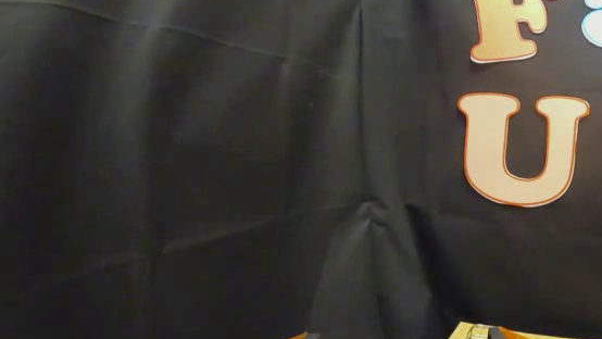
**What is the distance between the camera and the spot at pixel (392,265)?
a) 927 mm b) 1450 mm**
a

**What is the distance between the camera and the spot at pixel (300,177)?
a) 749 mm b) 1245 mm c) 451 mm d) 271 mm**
a

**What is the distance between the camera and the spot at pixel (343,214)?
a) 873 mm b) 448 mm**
a

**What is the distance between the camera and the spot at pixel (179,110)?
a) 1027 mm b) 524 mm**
b

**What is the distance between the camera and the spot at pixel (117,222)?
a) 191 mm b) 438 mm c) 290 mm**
b

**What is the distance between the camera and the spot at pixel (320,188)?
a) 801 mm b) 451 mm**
a

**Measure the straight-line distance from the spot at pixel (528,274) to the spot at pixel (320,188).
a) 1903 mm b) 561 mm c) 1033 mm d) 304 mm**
b

